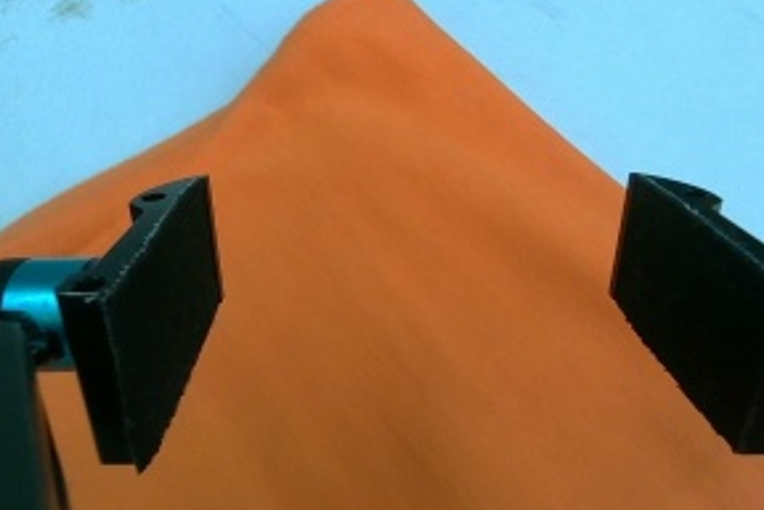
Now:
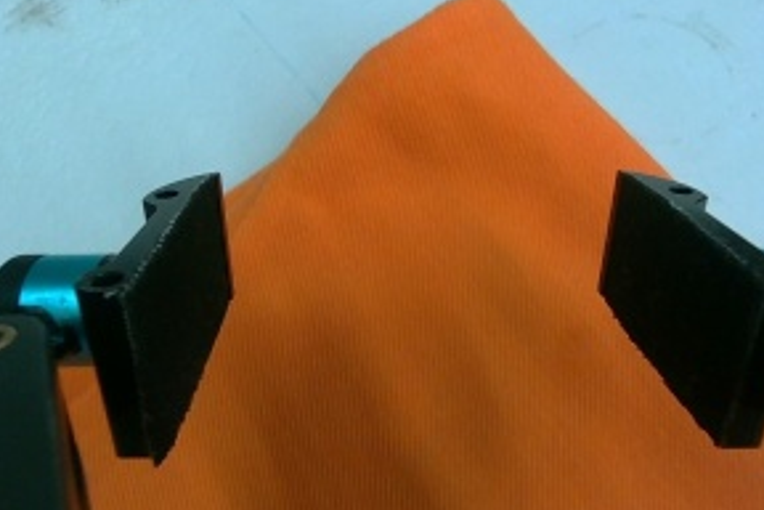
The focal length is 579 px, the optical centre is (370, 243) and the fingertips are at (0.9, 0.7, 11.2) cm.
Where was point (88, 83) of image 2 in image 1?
[112, 53]
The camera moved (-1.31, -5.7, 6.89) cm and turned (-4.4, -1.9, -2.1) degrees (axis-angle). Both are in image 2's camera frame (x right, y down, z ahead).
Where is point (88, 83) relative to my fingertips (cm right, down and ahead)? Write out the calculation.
In image 1: (112, 53)
Lens distortion: small
Without the rotation = (112, 53) rotated by (4.4, 1.9, 2.1) degrees = (136, -4)
Parallax in y = -4 - 83 = -87 px
Pixels from centre = -4 - 243 = -247 px
Depth = (focal length * move down - pixels from centre * move ahead) / parallax = (579 * (-5.7) - (-247) * 6.89) / (-87) = (-3300.3 - (-1701.83)) / (-87) = -1598.47 / (-87) = 18.4 cm
Right of the camera = (x - centre x) * depth / focal length = (88 - 370) * 18.4 / 579 = -9.0 cm
Down from the camera = (y - centre y) * depth / focal length = (83 - 243) * 18.4 / 579 = -5.1 cm
From the fingertips = (right, down, depth) - fingertips = (-9.0, -5.1, 18.4) - (0.9, 0.7, 11.2) = (-9.9, -5.8, 7.2) cm
Between the fingers? no
